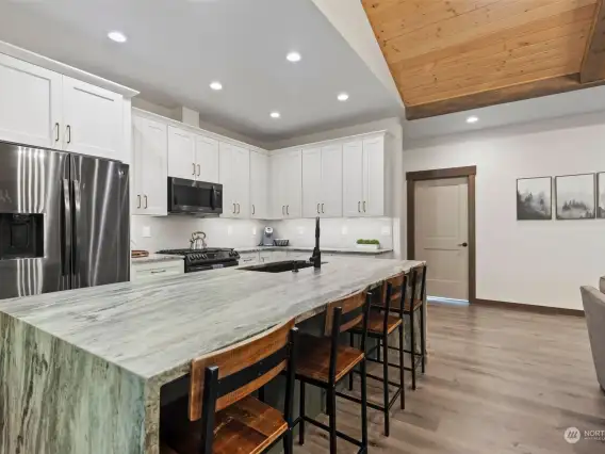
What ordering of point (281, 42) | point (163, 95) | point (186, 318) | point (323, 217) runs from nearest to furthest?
point (186, 318), point (281, 42), point (163, 95), point (323, 217)

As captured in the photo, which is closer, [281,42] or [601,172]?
[281,42]

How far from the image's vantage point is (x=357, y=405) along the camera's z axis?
2.41 meters

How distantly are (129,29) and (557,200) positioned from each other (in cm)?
571

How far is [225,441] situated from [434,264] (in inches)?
217

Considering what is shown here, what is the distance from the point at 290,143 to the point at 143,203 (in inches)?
118

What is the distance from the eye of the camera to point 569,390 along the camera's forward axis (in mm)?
2572

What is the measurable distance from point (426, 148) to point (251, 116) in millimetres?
3110

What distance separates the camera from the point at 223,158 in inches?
194

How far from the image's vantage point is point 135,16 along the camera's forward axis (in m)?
2.57

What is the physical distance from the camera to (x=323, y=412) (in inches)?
87.0

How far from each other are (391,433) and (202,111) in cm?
434

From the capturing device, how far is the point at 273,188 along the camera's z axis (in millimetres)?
5809

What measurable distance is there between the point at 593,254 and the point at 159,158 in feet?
19.5

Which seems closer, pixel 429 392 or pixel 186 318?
pixel 186 318

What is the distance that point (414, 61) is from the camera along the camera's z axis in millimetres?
4090

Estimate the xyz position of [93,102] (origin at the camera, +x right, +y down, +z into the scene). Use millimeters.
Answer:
(-1875, -1111, 2998)

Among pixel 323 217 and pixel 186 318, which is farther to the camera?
pixel 323 217

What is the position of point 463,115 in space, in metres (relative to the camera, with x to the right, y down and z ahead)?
(2.30, -1.59, 4.77)

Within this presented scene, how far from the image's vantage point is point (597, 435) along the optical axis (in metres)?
2.03

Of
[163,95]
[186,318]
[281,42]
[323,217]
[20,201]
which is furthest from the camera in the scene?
[323,217]

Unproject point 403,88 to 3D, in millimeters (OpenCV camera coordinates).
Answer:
(1362, -1866, 4532)

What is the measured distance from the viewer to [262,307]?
1.43 metres
